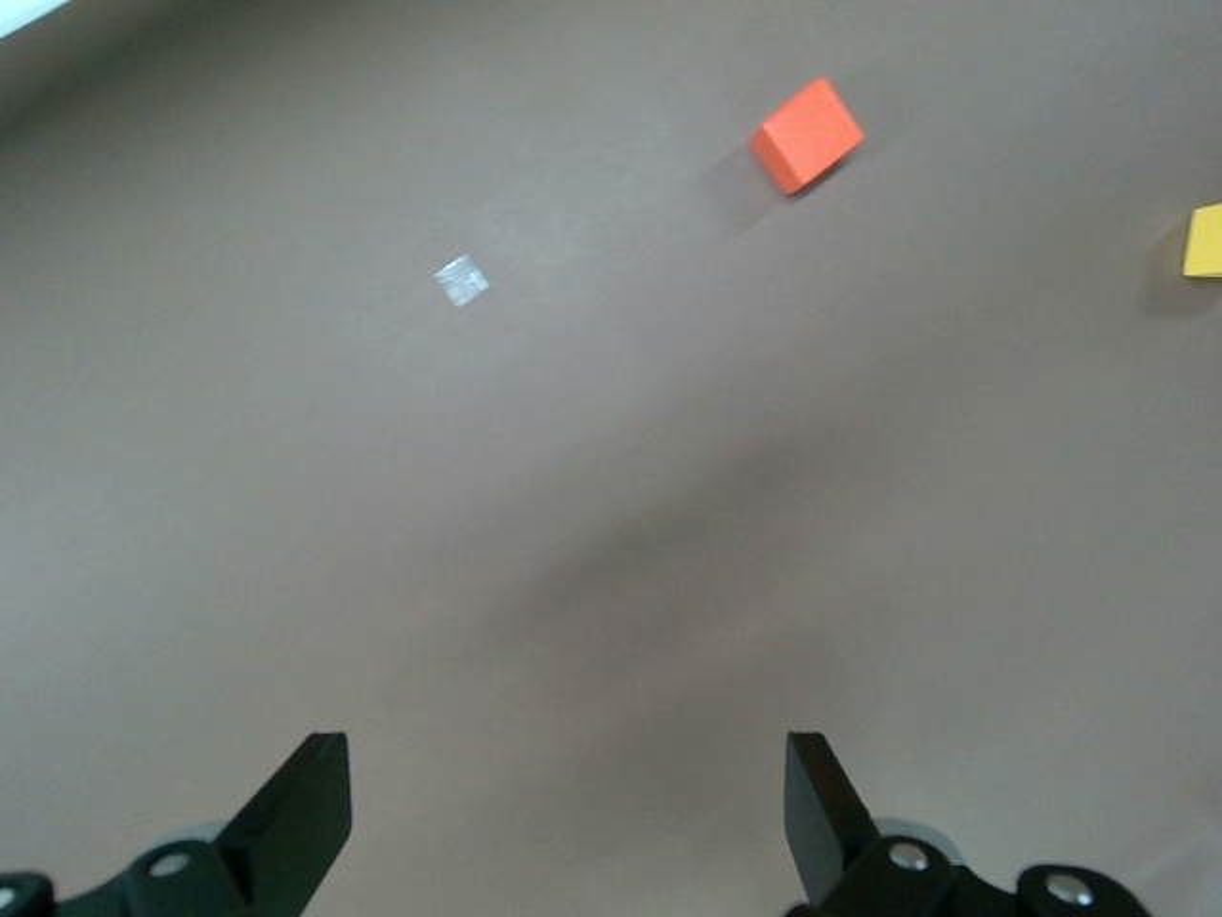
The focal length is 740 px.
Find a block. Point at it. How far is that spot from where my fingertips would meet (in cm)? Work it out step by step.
Where the fingertips would meet: pixel (570, 747), depth ~ 16.4 cm
Block: pixel (812, 132), depth ~ 48.2 cm
Ahead = object depth - fingertip depth = 48.2 - 16.4 = 31.8 cm
Right of the fingertips ~ 13.8 cm
Down from the fingertips ~ -28.1 cm
Distance = sqrt(ahead**2 + right**2 + down**2) = sqrt(31.8**2 + 13.8**2 + (-28.1)**2) = 44.6 cm
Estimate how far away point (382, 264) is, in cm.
53.3
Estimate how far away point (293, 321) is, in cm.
53.8
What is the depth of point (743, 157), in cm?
52.7
